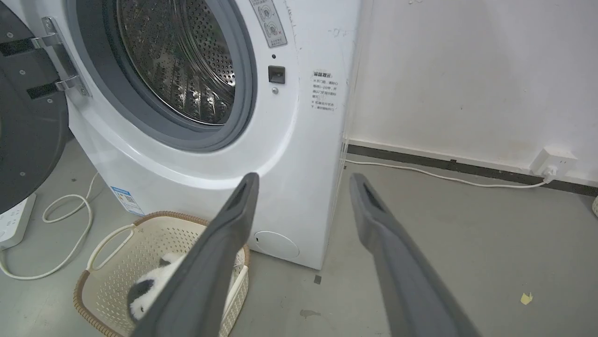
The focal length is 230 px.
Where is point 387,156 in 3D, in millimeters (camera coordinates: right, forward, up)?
(331, 886, 106)

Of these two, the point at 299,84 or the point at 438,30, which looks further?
the point at 438,30

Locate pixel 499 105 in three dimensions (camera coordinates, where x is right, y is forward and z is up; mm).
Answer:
(595, 683, 233)

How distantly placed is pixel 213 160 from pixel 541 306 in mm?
856

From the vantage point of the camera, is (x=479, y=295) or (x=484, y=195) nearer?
(x=479, y=295)

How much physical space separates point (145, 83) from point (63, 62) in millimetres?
138

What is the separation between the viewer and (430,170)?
85.5 cm

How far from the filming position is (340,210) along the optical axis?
0.753m

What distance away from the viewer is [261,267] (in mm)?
627

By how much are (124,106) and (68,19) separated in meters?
0.153

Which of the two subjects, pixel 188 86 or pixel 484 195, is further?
pixel 484 195

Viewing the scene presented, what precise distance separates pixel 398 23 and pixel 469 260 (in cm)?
68.5

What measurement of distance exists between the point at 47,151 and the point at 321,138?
0.544 meters

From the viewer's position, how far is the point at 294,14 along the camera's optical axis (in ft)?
0.838

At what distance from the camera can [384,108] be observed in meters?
0.787

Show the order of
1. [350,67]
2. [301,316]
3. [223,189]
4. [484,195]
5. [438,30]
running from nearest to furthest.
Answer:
[350,67] < [223,189] < [301,316] < [438,30] < [484,195]

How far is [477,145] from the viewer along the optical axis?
0.772 metres

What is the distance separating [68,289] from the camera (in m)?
0.574

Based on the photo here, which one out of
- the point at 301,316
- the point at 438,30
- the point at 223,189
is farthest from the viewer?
the point at 438,30

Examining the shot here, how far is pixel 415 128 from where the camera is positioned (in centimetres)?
79.8

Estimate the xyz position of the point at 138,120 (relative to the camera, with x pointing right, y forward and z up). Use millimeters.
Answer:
(-329, 466, 129)

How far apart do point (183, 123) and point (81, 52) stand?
0.662 ft

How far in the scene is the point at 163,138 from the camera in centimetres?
47.5
